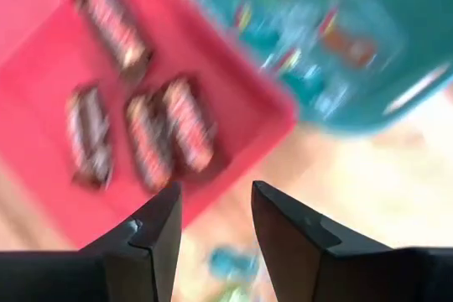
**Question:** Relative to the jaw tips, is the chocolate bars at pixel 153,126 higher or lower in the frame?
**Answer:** higher

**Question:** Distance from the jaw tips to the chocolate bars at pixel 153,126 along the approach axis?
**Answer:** 13.3 cm

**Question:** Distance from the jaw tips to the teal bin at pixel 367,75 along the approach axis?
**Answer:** 14.5 cm

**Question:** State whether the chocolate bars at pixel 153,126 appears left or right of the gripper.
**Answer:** left

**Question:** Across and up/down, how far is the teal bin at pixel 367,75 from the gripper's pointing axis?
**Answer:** right: 13.5 cm; up: 3.4 cm

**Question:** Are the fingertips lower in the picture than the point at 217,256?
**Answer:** no

